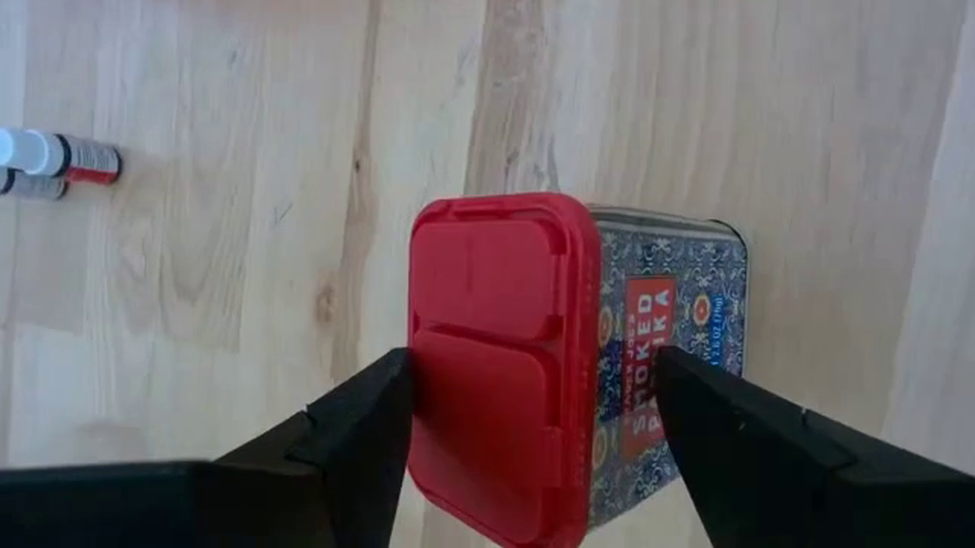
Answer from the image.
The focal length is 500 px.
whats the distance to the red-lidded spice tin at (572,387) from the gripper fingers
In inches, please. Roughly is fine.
1
